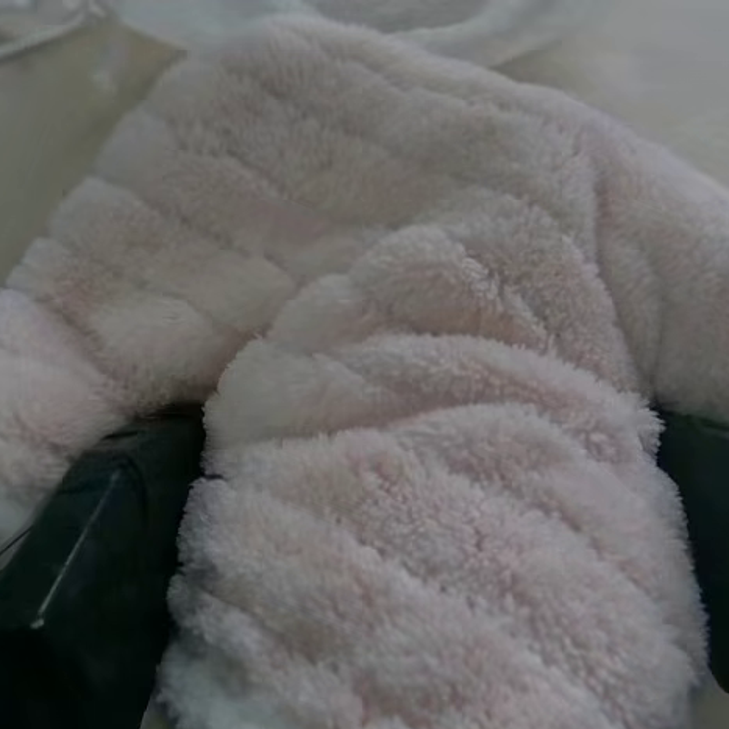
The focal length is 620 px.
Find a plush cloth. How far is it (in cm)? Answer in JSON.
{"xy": [409, 392], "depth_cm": 7.1}
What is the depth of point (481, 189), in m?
0.084
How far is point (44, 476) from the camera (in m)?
0.076
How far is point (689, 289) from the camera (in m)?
0.084
